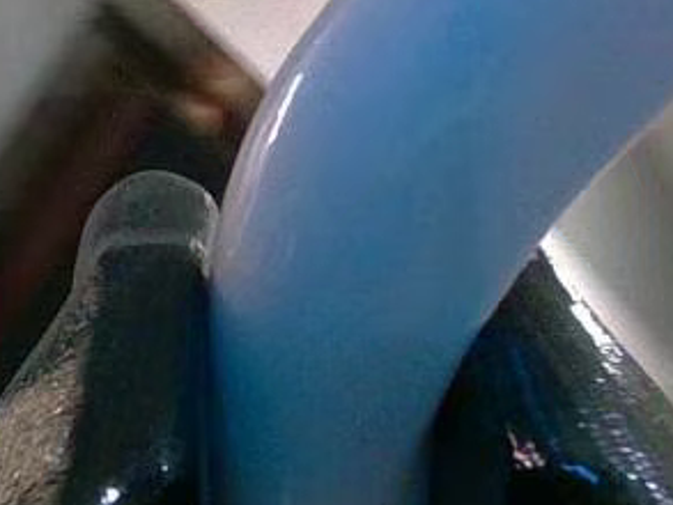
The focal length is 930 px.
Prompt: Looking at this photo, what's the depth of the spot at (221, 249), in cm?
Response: Looks like 7.1 centimeters.

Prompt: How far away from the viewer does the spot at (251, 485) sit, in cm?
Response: About 7.5 centimeters.

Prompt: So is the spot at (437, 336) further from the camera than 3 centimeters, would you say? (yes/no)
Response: Yes.

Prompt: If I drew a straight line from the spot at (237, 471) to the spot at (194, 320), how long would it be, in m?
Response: My estimate is 0.014 meters.

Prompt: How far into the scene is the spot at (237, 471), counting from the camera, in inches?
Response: Estimated at 2.9 inches.

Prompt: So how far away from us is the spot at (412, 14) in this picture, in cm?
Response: 6.1 centimeters or so.

